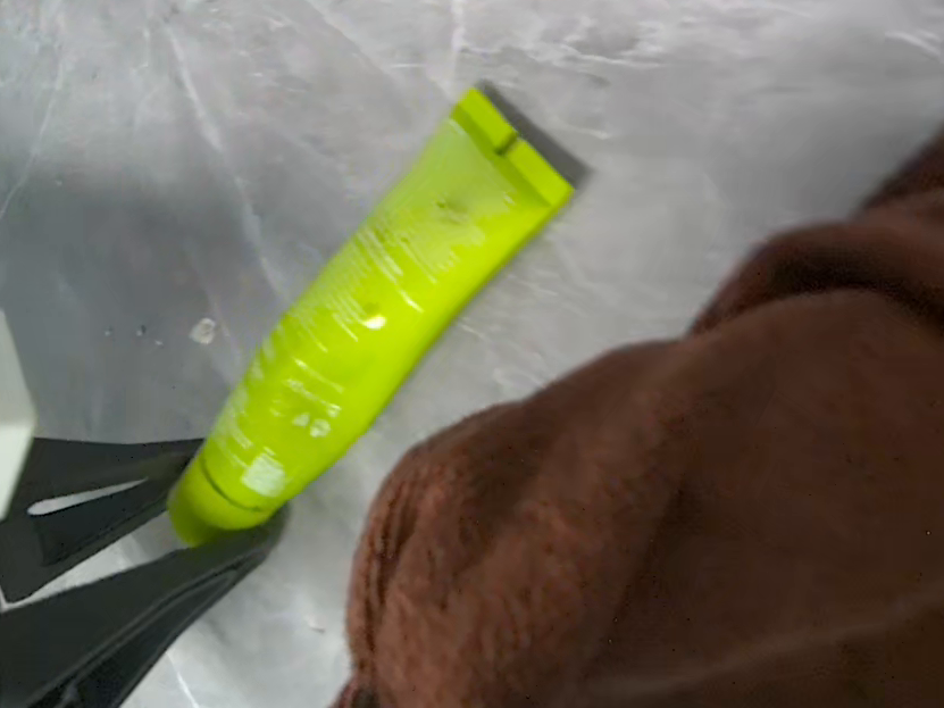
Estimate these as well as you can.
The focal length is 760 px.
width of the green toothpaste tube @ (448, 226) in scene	1.4 inches.
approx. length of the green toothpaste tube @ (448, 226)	6.0 inches.
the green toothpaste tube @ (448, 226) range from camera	7.7 inches.
